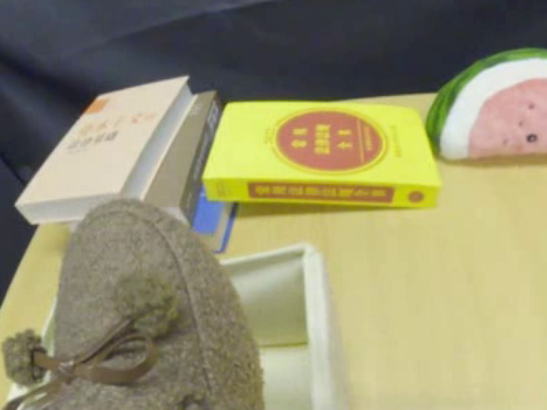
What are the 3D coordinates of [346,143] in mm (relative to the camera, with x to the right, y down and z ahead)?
(88, -88, 530)

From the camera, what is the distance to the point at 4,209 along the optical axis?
0.888 meters

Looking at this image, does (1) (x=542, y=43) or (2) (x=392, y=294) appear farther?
(1) (x=542, y=43)

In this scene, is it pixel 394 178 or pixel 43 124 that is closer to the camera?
pixel 394 178

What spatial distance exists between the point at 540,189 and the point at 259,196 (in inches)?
13.93

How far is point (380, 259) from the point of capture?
1.457ft

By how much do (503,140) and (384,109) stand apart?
0.571ft

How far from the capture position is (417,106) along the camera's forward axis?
2.213ft

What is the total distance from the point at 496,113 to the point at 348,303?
0.325 m

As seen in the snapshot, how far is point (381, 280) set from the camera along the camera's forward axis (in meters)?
0.422

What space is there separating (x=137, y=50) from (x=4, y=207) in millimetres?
508

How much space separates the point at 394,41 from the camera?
73.6cm

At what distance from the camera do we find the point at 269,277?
0.278 metres

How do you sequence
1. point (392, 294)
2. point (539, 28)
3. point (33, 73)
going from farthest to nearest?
point (33, 73)
point (539, 28)
point (392, 294)

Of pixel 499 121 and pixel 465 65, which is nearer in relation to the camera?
pixel 499 121

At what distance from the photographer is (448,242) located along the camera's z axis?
0.445m

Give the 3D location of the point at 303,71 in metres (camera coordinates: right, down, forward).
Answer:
(0.056, -0.288, 0.794)

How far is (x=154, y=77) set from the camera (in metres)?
0.807

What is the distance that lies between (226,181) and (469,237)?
10.85 inches

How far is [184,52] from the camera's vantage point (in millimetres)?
773

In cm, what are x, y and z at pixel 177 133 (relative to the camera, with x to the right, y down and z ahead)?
(-12.7, -11.2, 57.9)

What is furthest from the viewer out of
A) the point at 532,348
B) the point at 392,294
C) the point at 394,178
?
the point at 394,178

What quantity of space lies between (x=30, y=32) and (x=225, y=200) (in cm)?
61.5
